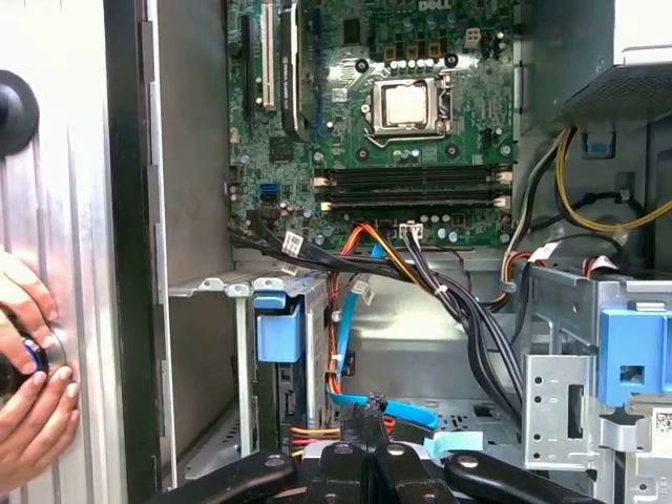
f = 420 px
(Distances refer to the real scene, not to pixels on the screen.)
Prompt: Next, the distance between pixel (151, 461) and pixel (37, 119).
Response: It comes to 0.371 m.

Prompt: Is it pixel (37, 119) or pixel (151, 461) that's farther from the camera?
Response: Pixel (37, 119) is further.

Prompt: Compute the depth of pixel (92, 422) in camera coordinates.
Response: Around 0.431 m.

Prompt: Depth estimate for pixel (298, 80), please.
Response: The depth is 0.292 m.

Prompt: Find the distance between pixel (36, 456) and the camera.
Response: Maybe 0.402 m.

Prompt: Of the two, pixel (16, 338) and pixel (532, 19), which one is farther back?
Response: Pixel (16, 338) is the farther one.

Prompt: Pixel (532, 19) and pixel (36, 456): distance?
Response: The distance is about 0.591 m.

